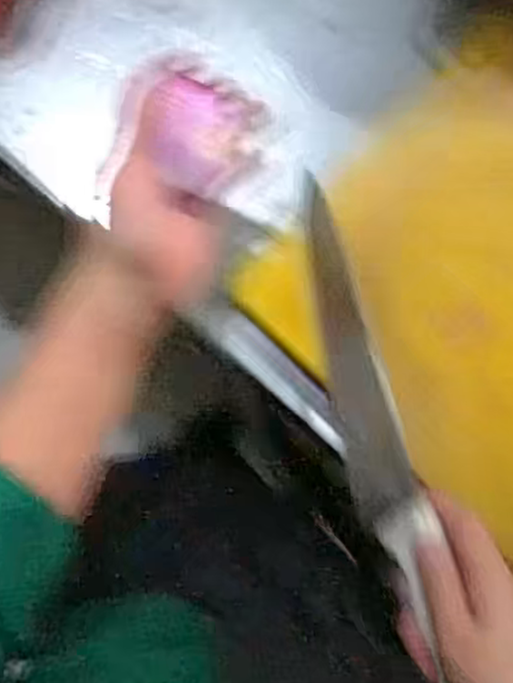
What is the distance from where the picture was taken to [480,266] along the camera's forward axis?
0.573 metres

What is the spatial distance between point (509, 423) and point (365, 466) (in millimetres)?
190

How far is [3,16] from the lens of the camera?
521 mm

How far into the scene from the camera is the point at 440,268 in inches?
23.62

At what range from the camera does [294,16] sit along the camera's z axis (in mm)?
564

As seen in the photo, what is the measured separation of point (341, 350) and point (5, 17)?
348 mm

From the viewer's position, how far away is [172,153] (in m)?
0.370

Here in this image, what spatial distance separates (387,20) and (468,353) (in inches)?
10.67

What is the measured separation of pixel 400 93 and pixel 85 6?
0.250 meters

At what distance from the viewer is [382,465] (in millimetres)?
455

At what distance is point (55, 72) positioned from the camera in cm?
54.4

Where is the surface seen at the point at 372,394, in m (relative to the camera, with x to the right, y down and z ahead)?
(0.073, 0.033, 0.460)

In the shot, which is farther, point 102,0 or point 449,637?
point 102,0

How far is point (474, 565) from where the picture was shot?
41.4 centimetres

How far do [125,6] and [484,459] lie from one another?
472mm

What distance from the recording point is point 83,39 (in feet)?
1.779

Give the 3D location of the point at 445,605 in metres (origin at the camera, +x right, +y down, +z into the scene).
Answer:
(0.105, 0.147, 0.414)

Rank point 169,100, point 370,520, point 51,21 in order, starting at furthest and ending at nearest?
point 51,21
point 370,520
point 169,100

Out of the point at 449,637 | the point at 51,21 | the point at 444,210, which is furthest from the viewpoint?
the point at 444,210

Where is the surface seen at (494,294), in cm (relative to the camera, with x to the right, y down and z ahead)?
(18.5, -3.7, 57.0)

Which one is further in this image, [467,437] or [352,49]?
[467,437]

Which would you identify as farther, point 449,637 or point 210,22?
point 210,22

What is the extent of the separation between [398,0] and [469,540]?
15.51 inches
